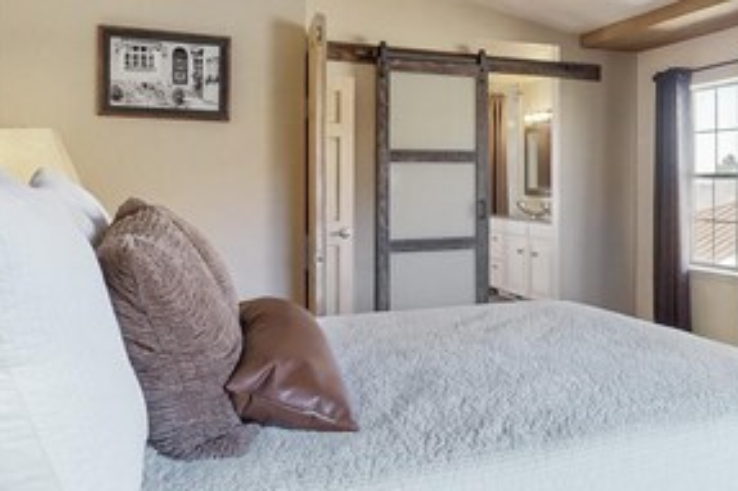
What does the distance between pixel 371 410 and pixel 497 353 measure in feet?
1.84

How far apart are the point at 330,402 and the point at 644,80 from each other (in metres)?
4.99

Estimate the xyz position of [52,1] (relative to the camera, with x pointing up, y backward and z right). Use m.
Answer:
(1.09, -3.27, -1.36)

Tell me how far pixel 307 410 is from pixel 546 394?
1.80 feet

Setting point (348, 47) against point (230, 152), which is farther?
point (348, 47)

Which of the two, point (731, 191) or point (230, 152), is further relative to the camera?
point (731, 191)

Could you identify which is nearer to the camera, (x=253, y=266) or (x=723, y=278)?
(x=253, y=266)

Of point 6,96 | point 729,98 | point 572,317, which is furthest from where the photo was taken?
point 729,98

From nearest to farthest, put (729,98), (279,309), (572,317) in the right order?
(279,309) → (572,317) → (729,98)

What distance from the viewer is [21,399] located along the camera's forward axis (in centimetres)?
94

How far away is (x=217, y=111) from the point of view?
3424 mm

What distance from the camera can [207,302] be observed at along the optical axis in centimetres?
142

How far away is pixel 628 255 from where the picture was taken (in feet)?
18.9

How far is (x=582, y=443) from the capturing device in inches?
52.2

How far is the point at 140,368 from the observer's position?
1.30 meters

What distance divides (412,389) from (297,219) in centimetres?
198

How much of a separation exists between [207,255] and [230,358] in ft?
1.49

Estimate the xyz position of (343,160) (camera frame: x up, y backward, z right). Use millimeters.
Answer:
(630, -5124, -148)

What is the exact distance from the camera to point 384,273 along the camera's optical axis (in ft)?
17.2

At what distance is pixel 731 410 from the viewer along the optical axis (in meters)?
1.44

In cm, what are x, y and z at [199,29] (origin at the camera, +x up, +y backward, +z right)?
(103, -339, -77)

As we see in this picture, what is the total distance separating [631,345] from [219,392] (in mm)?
1209

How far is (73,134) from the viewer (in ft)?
11.0
